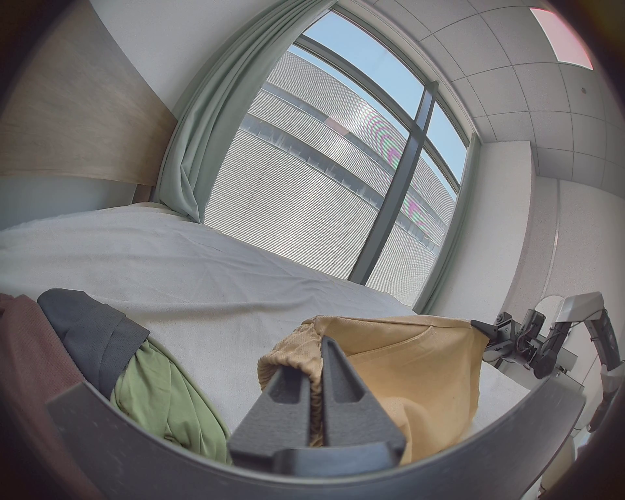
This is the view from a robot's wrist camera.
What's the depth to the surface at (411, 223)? The camera is 1476mm from the surface at (411, 223).
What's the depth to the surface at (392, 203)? The camera is 1358mm from the surface at (392, 203).
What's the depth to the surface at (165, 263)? The camera is 328mm from the surface at (165, 263).
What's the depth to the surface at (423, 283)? The camera is 1751mm from the surface at (423, 283).
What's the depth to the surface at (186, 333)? The camera is 201mm from the surface at (186, 333).
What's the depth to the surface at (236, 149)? The camera is 864mm from the surface at (236, 149).
